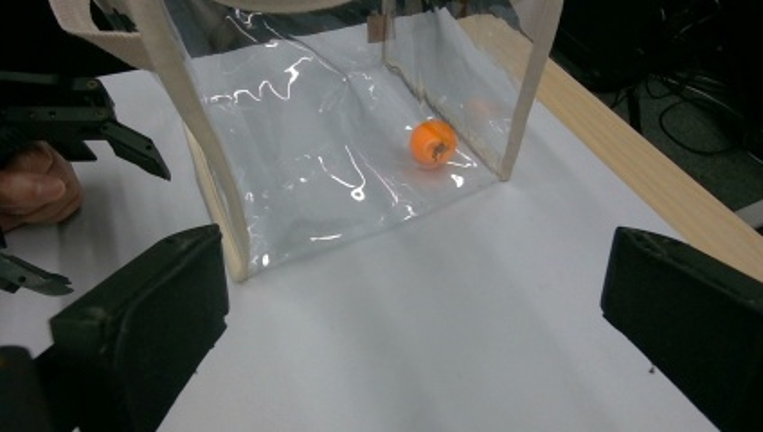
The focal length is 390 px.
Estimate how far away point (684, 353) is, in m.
0.074
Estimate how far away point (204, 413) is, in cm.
23.4
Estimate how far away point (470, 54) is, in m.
0.461
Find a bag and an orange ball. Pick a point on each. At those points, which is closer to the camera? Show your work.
Bag: pixel (353, 103), depth ≈ 39.6 cm
Orange ball: pixel (432, 137), depth ≈ 34.0 cm
Compare the depths: 34.0 < 39.6
Answer: orange ball
